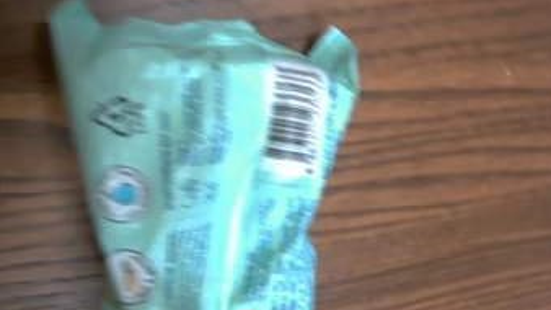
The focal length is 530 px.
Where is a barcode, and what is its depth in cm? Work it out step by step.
Location: (294, 154)
Edge pixels: (293, 177), (300, 65)
Size in pixels = √((300 - 293)² + (177 - 65)²) = 112 px
True size ≈ 2.7 cm
Depth = focal length × true size / size in pixels = 530 × 2.7 / 112 = 12.8 cm
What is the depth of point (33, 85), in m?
0.137
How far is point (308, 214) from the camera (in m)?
0.140
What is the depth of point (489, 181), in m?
0.200
